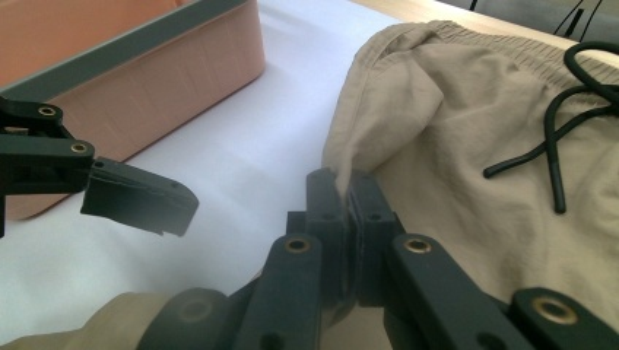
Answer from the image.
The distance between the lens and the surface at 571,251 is 7in.
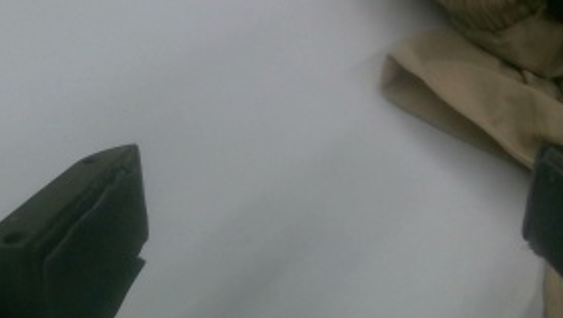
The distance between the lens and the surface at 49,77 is 8in.
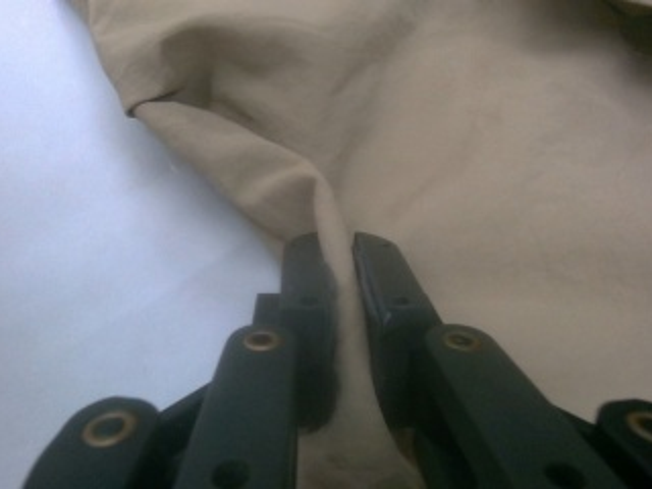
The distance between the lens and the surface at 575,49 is 6in.
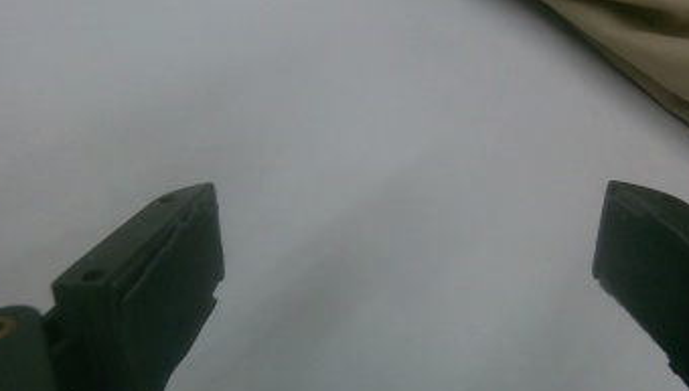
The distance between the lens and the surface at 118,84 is 7in.
